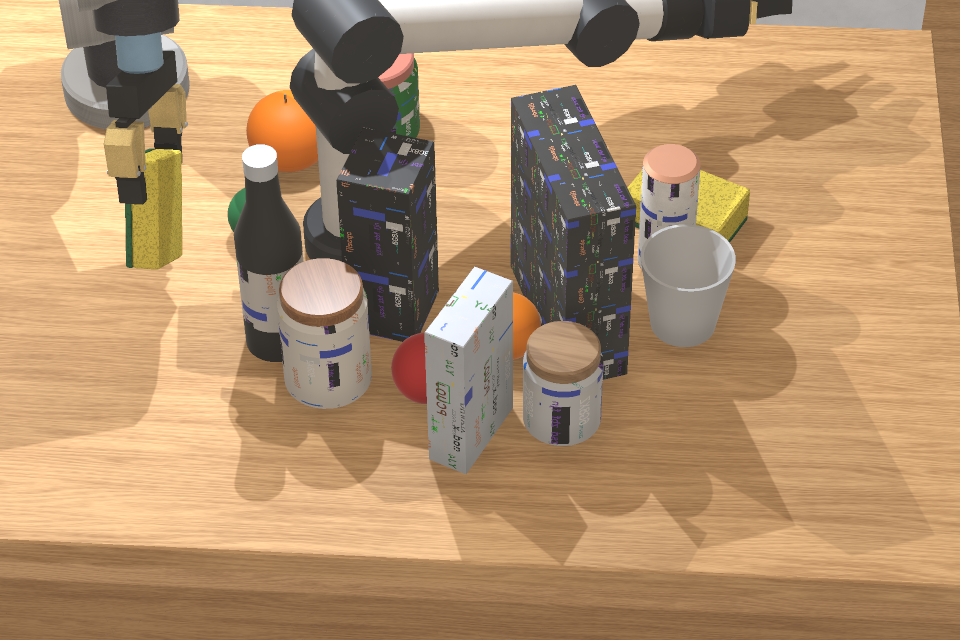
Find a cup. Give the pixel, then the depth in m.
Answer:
(686, 282), 2.231 m

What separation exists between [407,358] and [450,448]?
0.313ft

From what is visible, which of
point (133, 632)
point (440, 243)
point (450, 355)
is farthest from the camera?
point (133, 632)

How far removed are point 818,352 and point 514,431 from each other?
298 mm

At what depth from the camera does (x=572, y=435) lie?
2.11 metres

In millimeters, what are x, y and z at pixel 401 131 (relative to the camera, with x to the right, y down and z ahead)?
(-78, -188, 2371)

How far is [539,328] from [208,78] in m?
0.57

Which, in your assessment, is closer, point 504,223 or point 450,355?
point 450,355

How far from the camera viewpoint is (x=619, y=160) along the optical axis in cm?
238.4

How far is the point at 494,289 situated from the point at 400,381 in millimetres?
156

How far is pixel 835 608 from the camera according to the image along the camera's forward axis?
310.7cm

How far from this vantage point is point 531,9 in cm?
221.6

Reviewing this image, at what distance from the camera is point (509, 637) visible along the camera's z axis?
308.0 centimetres

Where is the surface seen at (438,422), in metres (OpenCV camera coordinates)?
(-0.036, 0.089, 2.070)

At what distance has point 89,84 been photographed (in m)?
2.42

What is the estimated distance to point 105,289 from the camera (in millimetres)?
2265

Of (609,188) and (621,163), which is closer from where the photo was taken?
(609,188)

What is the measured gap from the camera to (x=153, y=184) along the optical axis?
215.0 cm
